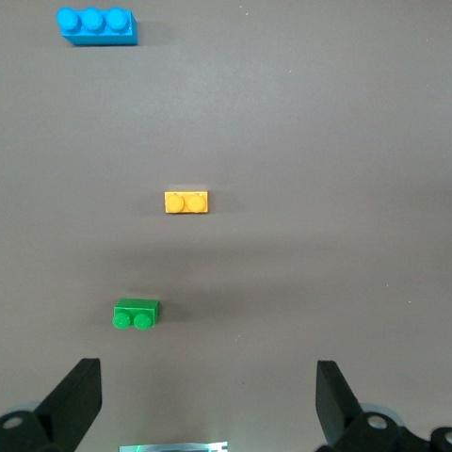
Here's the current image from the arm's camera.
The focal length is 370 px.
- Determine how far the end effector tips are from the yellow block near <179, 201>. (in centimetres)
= 38.6
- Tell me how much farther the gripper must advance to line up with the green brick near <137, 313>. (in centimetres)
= 39.5
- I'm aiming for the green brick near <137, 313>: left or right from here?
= left
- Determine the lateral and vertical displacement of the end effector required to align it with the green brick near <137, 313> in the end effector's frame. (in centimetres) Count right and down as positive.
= -13.9, 10.2
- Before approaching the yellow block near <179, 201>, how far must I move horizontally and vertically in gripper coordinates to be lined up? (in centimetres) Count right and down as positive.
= -6.9, -7.1
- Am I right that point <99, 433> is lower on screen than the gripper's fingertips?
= yes
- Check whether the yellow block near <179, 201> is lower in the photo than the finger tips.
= no
